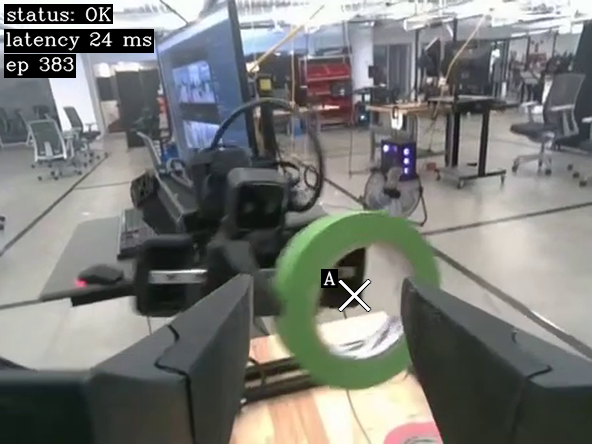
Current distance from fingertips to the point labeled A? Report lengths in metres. 0.258 metres
